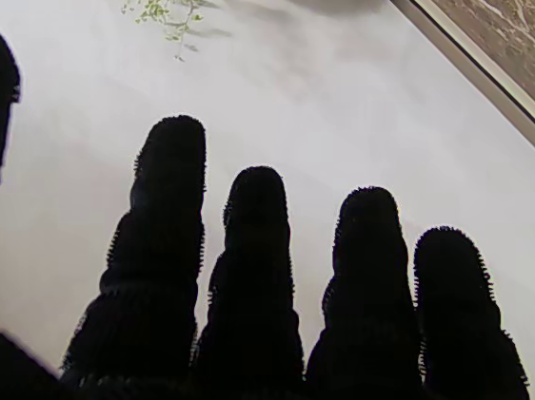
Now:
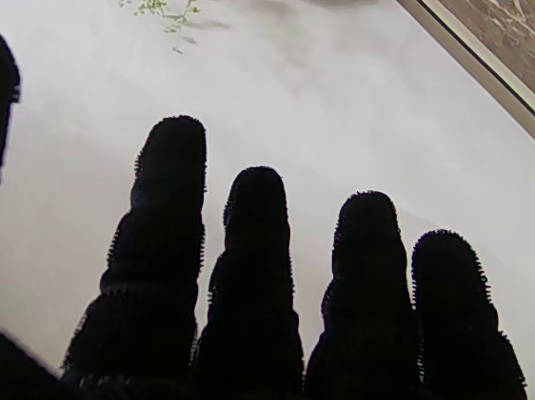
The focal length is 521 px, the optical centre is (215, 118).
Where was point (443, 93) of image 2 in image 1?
[445, 103]
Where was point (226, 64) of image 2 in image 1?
[227, 71]
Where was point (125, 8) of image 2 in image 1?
[127, 15]
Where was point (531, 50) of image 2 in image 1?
out of view
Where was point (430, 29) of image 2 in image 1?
[433, 38]
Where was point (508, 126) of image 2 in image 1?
[512, 137]
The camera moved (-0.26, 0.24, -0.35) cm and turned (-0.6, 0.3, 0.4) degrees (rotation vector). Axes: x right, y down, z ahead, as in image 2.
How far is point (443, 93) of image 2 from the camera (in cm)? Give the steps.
Same point in image 1: (445, 103)
Lens distortion: small
Corrected for the turn = (445, 103) rotated by (0.6, -0.3, -0.4) degrees = (442, 96)
Parallax in y = 96 - 93 = 3 px, too small to triangulate
Estimated depth: about 57.0 cm
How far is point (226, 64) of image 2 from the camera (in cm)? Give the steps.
Same point in image 1: (227, 71)
Lens distortion: small
Corrected for the turn = (227, 71) rotated by (0.6, -0.3, -0.4) degrees = (224, 65)
Parallax in x = 224 - 226 = -2 px, too small to triangulate
Estimated depth: about 66.9 cm
